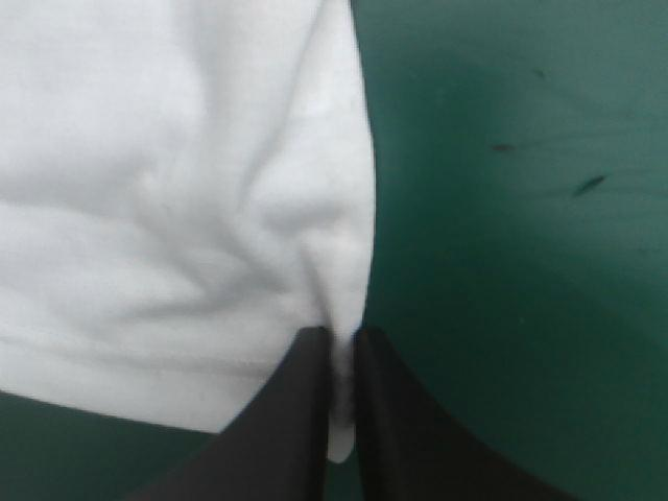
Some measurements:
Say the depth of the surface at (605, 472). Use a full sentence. From where the picture was taken, the surface at (605, 472) is about 106 mm away.
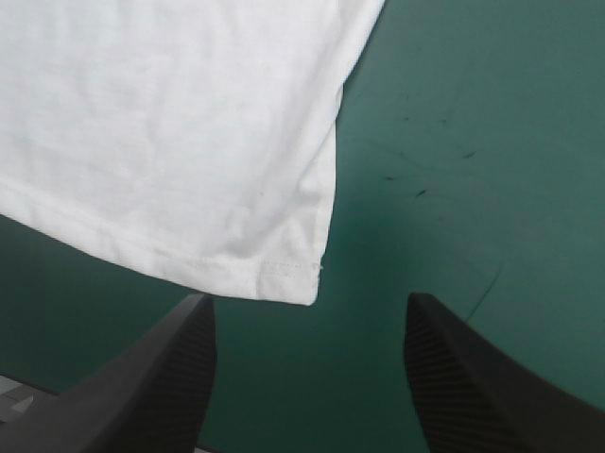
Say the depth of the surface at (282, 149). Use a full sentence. From where the picture was taken, the surface at (282, 149) is about 260 mm away.
